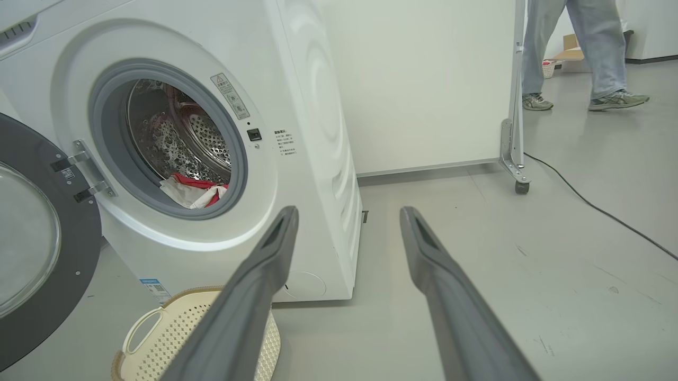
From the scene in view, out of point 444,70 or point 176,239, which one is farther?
point 444,70

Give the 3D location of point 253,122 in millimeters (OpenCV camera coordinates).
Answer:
(-146, -157, 460)

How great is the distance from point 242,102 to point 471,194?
88.6 cm

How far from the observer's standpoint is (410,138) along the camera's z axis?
1.046m

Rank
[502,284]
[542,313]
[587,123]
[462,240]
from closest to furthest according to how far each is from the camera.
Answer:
[542,313]
[502,284]
[462,240]
[587,123]

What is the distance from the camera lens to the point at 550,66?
94.51 inches

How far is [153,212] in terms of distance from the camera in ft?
1.994

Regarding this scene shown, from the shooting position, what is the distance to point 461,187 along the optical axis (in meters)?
1.055

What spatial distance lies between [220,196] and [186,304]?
297 mm

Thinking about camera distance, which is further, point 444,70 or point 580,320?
point 444,70

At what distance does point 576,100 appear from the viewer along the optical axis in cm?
168.0

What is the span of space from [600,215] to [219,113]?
3.495 feet

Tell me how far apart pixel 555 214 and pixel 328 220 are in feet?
2.498

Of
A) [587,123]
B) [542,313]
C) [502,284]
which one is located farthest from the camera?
[587,123]

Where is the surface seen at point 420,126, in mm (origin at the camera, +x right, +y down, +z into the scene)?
(330, -332, 1014)

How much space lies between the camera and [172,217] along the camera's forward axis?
0.605 metres

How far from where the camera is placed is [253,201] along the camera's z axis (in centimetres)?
55.1

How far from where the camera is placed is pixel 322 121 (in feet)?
1.879

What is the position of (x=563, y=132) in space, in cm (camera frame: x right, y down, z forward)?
(118.9, -41.2, 130.7)

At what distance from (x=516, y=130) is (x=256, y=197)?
993 millimetres

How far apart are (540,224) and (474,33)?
25.60 inches

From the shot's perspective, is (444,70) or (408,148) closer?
(444,70)

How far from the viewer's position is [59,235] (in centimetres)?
48.2
